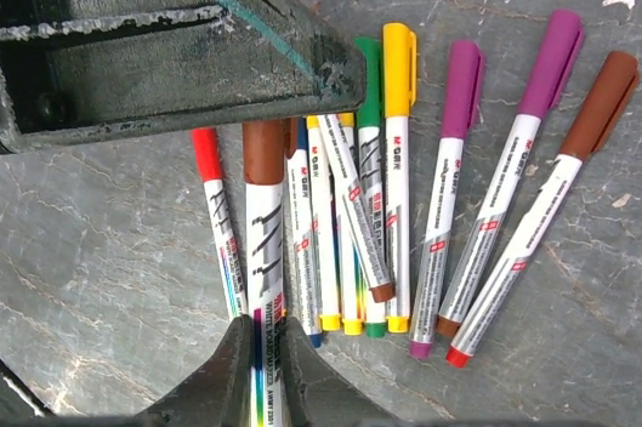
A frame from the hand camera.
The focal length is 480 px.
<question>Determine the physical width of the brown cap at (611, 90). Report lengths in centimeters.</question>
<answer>1.5 centimeters</answer>
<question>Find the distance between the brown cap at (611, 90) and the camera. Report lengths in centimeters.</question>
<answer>18.1 centimeters</answer>
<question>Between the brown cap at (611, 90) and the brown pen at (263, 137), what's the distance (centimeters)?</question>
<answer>15.0 centimeters</answer>
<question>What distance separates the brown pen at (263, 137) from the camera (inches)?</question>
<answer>4.8 inches</answer>
